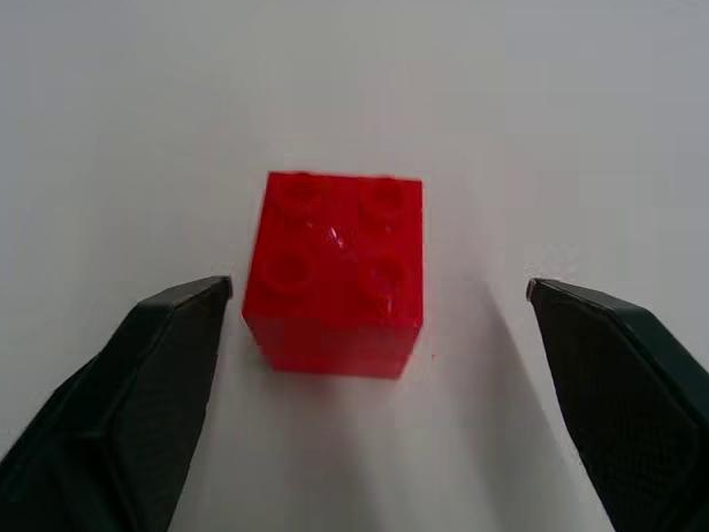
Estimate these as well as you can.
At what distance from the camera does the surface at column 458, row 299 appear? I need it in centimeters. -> Approx. 12.1 cm
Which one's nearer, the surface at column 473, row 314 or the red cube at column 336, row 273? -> The red cube at column 336, row 273
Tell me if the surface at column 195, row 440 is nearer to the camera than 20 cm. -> Yes
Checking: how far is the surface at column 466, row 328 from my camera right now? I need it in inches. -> Approx. 4.6 in
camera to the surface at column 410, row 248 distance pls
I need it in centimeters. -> Approx. 8.9 cm
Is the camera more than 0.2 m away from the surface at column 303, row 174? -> No
